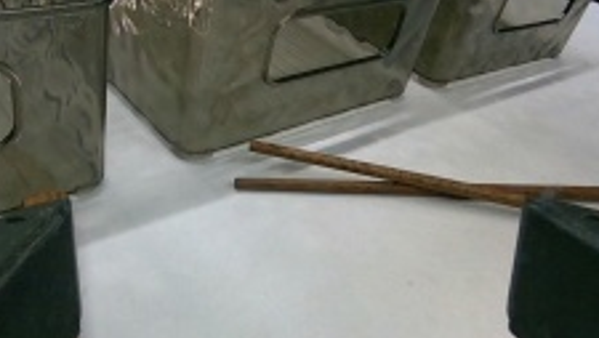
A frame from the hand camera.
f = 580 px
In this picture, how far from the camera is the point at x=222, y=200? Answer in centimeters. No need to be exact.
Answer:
23
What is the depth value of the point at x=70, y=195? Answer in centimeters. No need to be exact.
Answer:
21
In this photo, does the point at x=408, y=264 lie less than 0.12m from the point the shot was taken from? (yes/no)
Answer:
No
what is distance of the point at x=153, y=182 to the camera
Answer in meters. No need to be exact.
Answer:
0.23
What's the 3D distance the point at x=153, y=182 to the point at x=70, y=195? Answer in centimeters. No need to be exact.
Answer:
3
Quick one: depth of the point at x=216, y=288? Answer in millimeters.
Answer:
194
